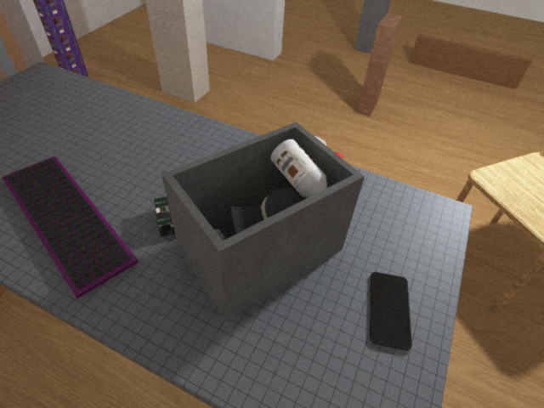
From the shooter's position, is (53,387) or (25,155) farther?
(53,387)

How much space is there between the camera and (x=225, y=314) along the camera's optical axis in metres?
0.692

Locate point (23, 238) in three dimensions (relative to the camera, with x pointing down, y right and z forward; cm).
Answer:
(7.5, -54.1, 81.7)

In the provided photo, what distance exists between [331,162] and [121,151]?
24.19 inches

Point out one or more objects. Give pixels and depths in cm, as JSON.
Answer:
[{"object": "phone", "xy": [389, 311], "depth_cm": 72.7}, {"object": "keyboard", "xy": [69, 225], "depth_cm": 82.5}, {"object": "box", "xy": [240, 218], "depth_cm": 67.3}, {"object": "bottle", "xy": [298, 168], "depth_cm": 69.9}]

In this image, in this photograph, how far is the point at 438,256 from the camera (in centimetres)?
83.4

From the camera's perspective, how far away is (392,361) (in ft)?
2.196

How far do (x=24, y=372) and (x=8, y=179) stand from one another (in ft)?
2.725

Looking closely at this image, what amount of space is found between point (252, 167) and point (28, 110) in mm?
821

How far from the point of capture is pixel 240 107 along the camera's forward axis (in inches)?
102.01

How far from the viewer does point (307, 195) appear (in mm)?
701

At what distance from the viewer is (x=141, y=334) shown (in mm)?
682

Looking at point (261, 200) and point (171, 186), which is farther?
point (261, 200)

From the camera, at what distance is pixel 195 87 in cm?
254.1

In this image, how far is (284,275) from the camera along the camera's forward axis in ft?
2.423

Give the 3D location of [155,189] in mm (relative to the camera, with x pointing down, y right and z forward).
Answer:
(-37, -292, 938)

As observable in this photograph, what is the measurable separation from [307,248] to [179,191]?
0.866 ft

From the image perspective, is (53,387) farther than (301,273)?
Yes
